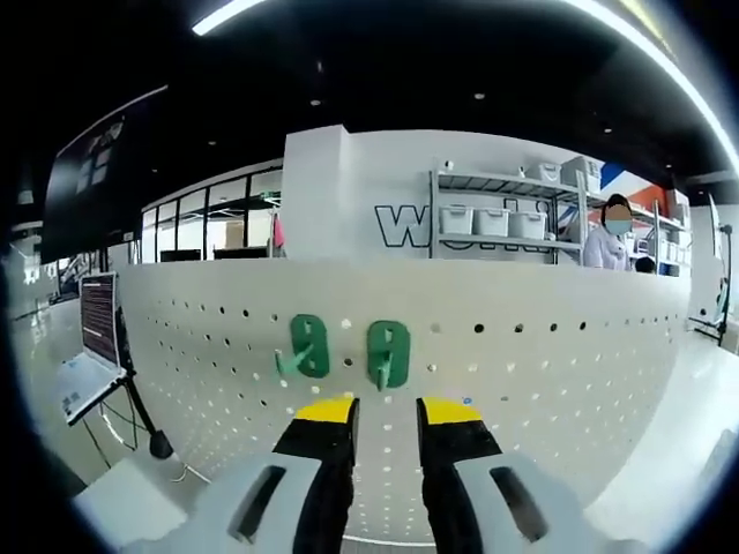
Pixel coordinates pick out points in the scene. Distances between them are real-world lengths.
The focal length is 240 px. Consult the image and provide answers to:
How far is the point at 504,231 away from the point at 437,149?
1249mm

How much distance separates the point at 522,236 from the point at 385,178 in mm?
1560

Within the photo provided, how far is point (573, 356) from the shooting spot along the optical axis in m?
0.124

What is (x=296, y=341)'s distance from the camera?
14.7cm

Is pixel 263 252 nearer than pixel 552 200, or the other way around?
pixel 552 200

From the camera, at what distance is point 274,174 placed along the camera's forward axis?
3244 mm

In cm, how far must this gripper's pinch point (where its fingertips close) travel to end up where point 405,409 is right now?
3.2

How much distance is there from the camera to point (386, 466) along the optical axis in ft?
0.515

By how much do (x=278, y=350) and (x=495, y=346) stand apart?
0.140 metres

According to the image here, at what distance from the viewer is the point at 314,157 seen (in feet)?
7.942

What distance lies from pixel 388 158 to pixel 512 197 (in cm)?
144.6

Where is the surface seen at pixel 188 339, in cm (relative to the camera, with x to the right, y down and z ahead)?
(-18.1, 5.2, 16.9)

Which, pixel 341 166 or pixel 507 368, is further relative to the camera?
pixel 341 166

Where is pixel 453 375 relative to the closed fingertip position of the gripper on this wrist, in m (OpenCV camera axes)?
(0.031, 0.001, 0.010)

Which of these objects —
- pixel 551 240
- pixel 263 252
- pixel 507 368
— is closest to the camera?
pixel 507 368

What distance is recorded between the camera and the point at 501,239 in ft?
6.253

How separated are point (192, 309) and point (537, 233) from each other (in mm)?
2299

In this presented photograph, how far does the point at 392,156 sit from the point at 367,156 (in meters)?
0.279

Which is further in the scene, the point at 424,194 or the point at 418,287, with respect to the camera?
the point at 424,194

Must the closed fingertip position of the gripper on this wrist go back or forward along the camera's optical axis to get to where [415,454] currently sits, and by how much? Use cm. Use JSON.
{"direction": "forward", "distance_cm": 2.3}

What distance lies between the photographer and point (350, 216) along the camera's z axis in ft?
8.672

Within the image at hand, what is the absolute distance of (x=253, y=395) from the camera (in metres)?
0.164

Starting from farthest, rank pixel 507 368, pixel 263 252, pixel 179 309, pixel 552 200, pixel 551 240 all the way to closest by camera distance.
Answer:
1. pixel 263 252
2. pixel 552 200
3. pixel 551 240
4. pixel 179 309
5. pixel 507 368

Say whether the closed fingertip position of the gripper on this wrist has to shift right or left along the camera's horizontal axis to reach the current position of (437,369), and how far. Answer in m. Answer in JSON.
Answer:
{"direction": "right", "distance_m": 0.021}

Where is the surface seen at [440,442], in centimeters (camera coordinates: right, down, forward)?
(2.0, 5.5, 7.1)

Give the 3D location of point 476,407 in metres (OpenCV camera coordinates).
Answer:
(0.061, 0.082, 0.139)

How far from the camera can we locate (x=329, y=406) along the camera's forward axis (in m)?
0.083
